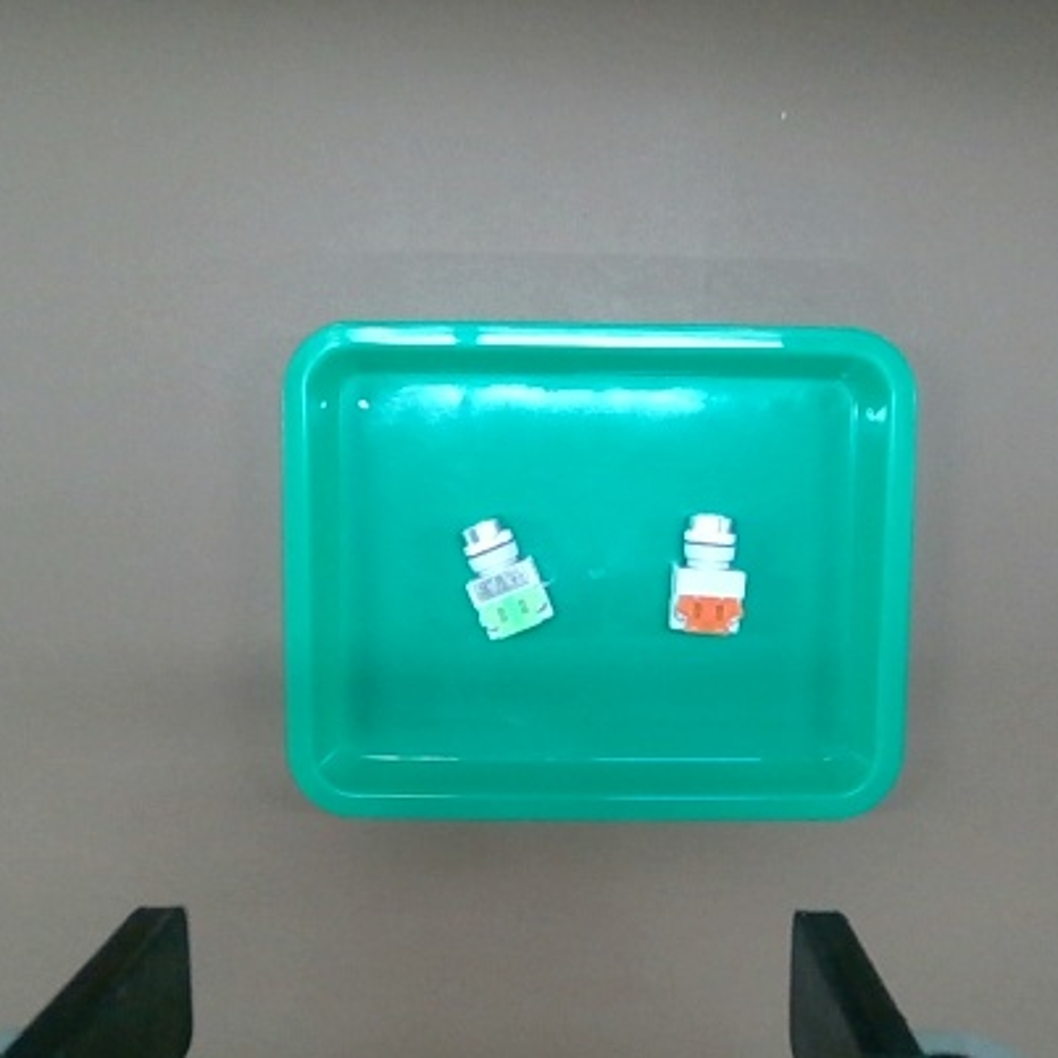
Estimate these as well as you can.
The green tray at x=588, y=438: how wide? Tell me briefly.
The span of the green tray at x=588, y=438 from edge to edge is 0.329 meters.
